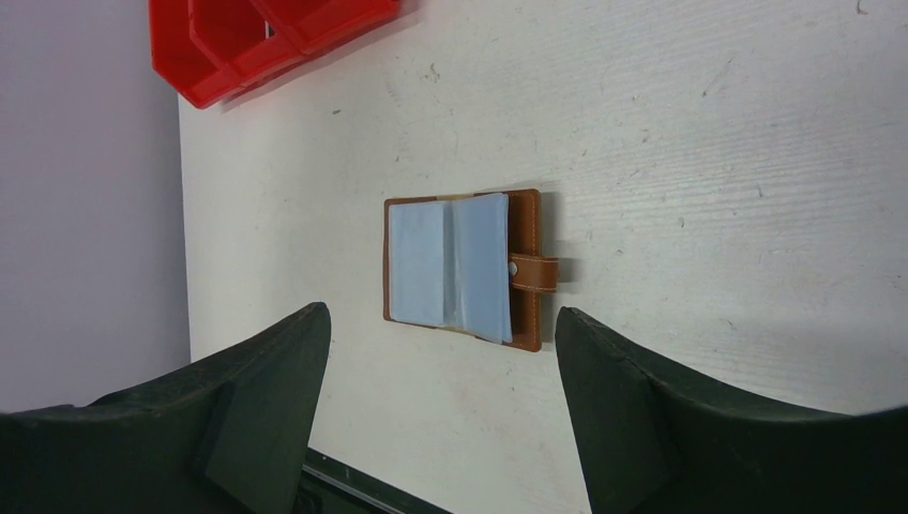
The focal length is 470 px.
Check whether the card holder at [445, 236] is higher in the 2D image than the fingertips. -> Yes.
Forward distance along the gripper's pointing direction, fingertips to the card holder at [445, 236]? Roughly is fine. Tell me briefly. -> Around 0.15 m to go.
